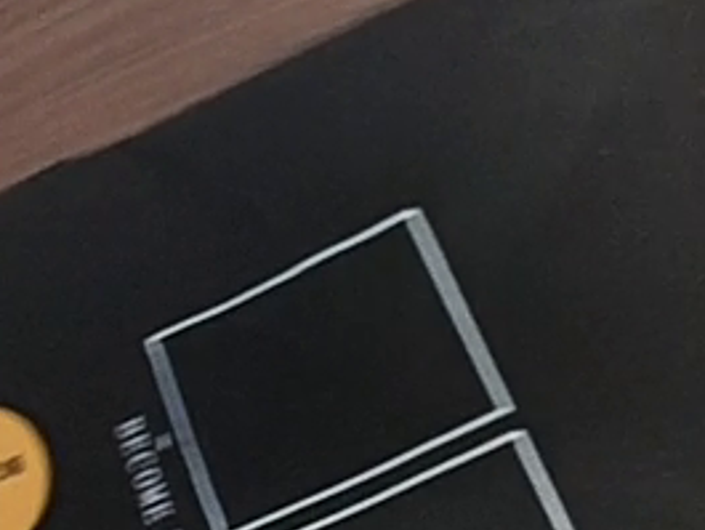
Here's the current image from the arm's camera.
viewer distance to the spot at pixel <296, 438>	27 cm
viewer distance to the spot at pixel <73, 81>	34 cm
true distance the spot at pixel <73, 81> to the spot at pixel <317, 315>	15 cm
